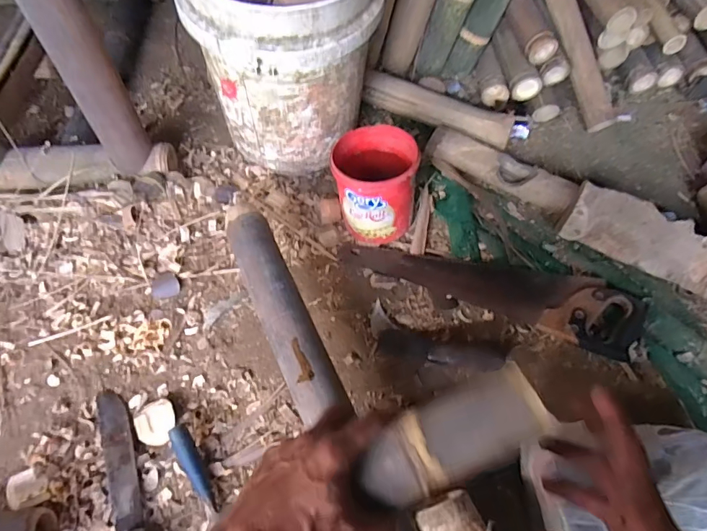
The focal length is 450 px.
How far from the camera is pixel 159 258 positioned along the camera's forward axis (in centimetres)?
77.8

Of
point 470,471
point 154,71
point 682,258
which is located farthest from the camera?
point 154,71

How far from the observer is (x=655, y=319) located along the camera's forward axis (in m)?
0.72

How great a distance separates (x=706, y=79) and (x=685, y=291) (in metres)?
0.55

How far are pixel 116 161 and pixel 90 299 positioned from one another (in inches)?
10.09

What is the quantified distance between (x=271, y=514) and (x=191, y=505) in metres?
0.40

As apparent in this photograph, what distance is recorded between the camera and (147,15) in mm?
1130

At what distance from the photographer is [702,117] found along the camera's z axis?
979 millimetres

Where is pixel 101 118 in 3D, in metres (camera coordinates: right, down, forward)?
(-0.398, -0.232, 0.706)

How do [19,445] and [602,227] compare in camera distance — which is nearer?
[19,445]

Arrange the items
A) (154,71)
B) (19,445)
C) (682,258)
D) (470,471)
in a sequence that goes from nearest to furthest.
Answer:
1. (470,471)
2. (19,445)
3. (682,258)
4. (154,71)

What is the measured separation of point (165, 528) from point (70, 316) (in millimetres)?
375

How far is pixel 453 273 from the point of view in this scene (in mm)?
794

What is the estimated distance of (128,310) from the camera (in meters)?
0.75

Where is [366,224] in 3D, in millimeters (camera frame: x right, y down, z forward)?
(23, -71, 766)

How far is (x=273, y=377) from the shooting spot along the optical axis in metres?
0.69

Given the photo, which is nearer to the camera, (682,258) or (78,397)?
(78,397)

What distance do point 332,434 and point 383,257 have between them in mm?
498

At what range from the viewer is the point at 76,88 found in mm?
655

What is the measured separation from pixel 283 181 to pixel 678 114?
2.863 feet

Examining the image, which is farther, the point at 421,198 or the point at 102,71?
the point at 421,198

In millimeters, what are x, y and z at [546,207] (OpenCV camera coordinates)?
(358, -108, 829)

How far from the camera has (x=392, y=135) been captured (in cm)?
75.9
